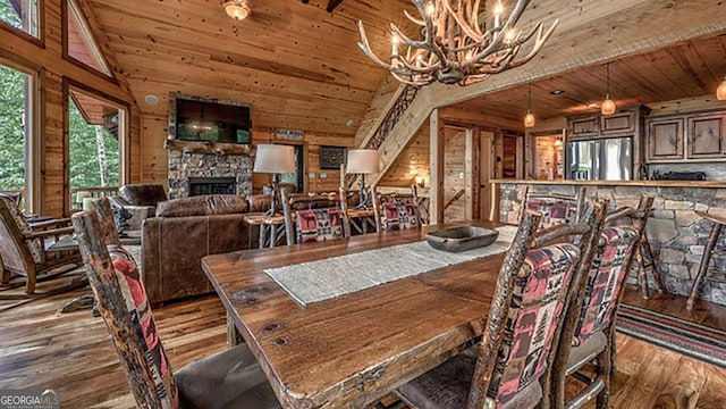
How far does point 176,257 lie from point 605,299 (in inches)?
117

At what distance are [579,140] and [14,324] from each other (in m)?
7.69

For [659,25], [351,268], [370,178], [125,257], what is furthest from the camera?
[370,178]

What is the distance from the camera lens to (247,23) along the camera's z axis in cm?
544

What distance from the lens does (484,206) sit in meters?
6.56

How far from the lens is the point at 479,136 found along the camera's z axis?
20.1 ft

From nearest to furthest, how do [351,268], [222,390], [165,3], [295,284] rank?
[222,390]
[295,284]
[351,268]
[165,3]

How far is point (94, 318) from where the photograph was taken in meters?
2.56

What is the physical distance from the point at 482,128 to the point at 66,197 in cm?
658

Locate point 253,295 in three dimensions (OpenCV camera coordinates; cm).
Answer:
(-37, 31, 110)

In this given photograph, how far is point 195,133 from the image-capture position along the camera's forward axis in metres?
6.36

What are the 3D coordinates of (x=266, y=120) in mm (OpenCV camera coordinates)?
(-2219, -1908, 7465)

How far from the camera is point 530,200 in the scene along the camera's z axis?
2.73 metres

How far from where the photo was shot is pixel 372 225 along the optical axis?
395 cm

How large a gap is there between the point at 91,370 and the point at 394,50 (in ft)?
9.92

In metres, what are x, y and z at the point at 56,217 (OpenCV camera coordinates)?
(-3.83, 0.16, 4.07)

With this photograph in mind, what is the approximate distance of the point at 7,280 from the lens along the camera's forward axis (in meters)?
3.25

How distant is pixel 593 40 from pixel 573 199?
178 cm

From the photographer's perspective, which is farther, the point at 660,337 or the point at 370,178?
the point at 370,178

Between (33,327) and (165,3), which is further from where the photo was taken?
(165,3)

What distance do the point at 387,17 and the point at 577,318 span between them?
6447 mm

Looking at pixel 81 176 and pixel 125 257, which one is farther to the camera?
pixel 81 176

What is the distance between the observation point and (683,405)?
62.6 inches
